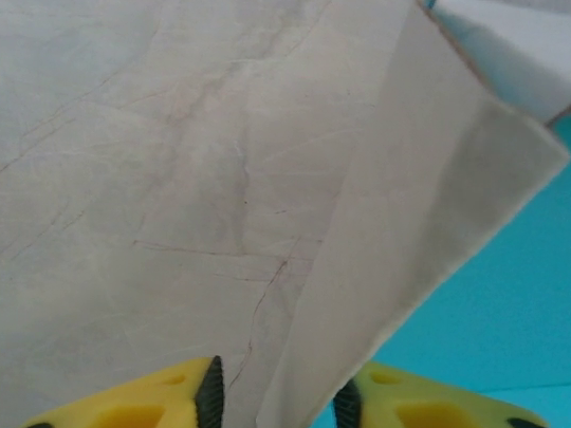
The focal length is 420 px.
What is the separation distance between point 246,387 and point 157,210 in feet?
0.248

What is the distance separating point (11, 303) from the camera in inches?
5.32

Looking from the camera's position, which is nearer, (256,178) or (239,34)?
(256,178)

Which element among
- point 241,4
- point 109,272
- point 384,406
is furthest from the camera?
point 241,4

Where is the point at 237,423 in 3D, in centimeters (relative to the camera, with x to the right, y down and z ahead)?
(-1.6, 6.9, 13.3)

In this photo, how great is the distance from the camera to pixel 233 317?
0.493 ft

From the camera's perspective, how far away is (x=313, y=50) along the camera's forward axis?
23.4 cm

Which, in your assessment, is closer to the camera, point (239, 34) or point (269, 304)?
point (269, 304)

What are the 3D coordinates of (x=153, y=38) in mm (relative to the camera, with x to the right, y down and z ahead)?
(-67, -90, 211)

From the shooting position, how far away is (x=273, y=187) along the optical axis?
18.2 cm

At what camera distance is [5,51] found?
0.612ft

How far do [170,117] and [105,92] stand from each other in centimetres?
3.2

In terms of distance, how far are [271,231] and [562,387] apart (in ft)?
0.426

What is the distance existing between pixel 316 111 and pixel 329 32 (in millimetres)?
65

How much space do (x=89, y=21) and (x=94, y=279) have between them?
0.455ft

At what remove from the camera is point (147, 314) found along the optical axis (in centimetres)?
14.4

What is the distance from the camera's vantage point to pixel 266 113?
0.203 meters

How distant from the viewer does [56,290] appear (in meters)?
0.141

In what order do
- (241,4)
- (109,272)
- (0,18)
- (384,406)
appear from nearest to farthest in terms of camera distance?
(384,406) < (109,272) < (0,18) < (241,4)

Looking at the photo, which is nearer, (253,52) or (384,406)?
(384,406)

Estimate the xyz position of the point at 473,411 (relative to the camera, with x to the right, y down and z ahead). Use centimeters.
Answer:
(2.9, 3.1, 6.4)

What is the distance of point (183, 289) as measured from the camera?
0.151m

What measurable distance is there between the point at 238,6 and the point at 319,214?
0.139 meters
